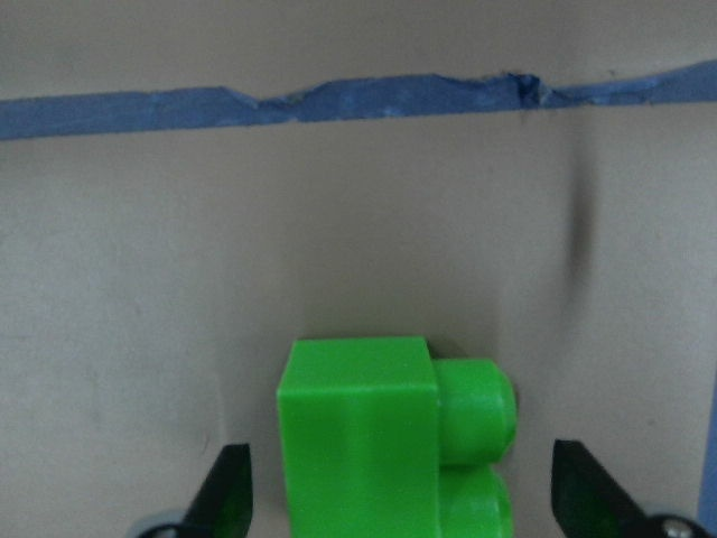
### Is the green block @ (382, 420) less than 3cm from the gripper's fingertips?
no

